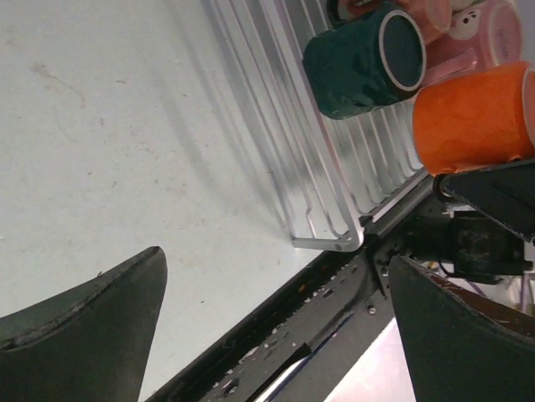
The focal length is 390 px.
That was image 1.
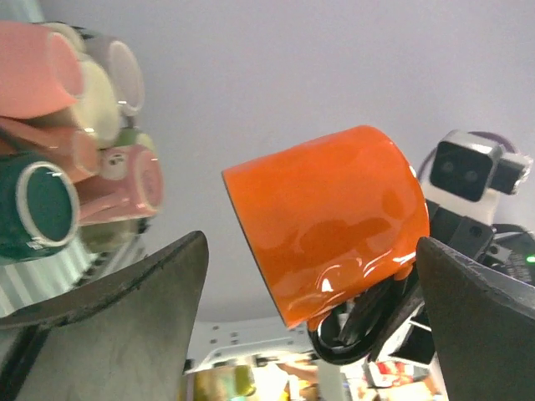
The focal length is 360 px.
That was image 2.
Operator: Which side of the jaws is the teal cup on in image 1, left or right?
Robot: right
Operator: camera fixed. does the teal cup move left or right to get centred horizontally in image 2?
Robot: right
